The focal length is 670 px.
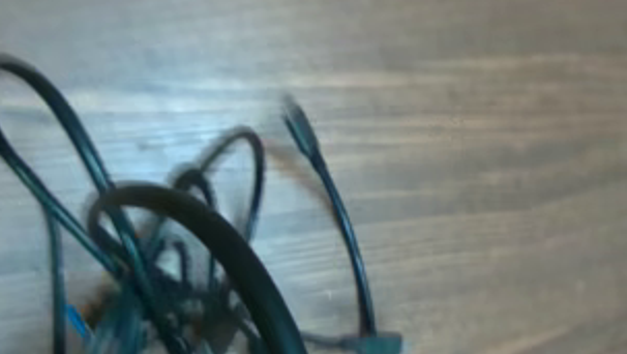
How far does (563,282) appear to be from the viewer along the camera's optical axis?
38.9 centimetres

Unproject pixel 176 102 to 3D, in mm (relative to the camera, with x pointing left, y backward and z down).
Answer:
(67, -337, -36)

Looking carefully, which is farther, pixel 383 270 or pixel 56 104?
pixel 383 270

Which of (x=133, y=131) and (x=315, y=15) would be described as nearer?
(x=133, y=131)

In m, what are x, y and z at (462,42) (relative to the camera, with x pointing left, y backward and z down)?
(-0.087, -0.394, -0.078)

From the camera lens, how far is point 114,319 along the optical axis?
31.0 centimetres

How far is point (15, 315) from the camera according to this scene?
29.8 cm

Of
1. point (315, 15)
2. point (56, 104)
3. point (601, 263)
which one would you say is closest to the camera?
point (56, 104)

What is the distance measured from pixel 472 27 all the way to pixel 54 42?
22.9 cm

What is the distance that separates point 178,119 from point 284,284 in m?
0.097

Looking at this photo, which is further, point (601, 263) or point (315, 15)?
point (601, 263)

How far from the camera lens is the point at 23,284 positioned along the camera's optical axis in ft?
0.988

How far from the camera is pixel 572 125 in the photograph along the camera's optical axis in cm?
40.9

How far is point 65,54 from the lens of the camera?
0.324 metres

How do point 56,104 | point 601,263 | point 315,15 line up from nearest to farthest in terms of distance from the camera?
1. point 56,104
2. point 315,15
3. point 601,263

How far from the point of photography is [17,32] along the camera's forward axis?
0.319 meters

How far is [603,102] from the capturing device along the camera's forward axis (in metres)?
0.419

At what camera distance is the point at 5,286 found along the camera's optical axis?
299 mm

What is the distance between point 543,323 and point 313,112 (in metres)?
0.179

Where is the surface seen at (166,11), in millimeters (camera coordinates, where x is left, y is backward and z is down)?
(73, -343, -82)

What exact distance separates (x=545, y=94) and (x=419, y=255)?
13.2cm

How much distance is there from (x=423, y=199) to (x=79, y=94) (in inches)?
7.25

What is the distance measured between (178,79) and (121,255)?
3.58 inches
